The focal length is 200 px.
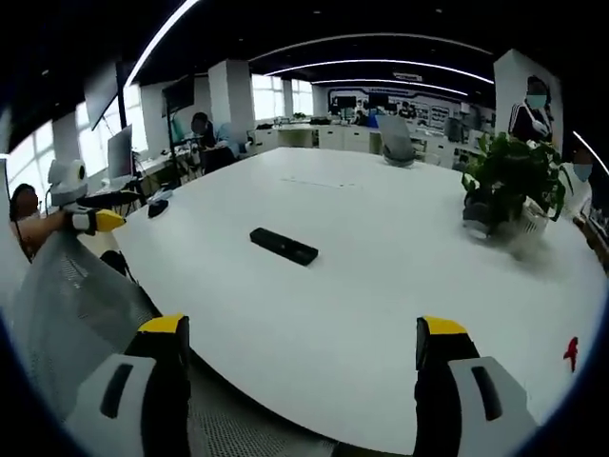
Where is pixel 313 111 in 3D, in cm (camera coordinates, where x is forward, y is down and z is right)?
(510.7, -338.5, 30.7)

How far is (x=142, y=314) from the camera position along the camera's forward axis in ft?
0.80

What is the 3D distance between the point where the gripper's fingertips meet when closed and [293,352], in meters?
0.14

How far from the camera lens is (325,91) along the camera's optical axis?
483.0 centimetres

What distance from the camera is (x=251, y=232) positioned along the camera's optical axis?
1.390 ft

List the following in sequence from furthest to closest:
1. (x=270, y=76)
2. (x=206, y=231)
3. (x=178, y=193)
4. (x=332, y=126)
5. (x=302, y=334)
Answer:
1. (x=270, y=76)
2. (x=332, y=126)
3. (x=178, y=193)
4. (x=206, y=231)
5. (x=302, y=334)

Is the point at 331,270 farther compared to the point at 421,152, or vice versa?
the point at 421,152

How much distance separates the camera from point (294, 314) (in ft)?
0.87

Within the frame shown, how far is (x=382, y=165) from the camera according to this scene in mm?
848

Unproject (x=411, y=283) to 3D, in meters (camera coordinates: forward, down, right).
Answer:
(0.291, 0.092, 0.182)

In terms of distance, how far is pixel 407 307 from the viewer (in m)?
0.25

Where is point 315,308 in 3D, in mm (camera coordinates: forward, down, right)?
(271, 116, 18)

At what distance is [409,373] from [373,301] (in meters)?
0.13

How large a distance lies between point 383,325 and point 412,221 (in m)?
0.30

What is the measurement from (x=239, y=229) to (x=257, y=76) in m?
4.81

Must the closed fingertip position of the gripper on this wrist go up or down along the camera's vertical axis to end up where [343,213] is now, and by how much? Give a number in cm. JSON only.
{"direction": "up", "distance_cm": 9.2}

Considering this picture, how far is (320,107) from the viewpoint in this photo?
504.3 cm

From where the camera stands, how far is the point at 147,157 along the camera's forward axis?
2598mm

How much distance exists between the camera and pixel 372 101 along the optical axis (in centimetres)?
372.6

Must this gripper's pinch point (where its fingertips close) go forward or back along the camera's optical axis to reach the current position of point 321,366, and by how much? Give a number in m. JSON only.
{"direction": "forward", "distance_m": 0.070}

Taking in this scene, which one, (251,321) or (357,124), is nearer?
(251,321)

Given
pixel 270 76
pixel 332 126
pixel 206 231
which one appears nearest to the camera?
pixel 206 231

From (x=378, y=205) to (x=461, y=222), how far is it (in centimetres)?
25.3

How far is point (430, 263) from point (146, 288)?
56.4 centimetres

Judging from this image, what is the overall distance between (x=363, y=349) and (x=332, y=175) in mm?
632

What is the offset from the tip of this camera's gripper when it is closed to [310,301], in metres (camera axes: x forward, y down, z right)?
(0.156, 0.053, 0.000)

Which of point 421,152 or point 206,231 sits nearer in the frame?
point 206,231
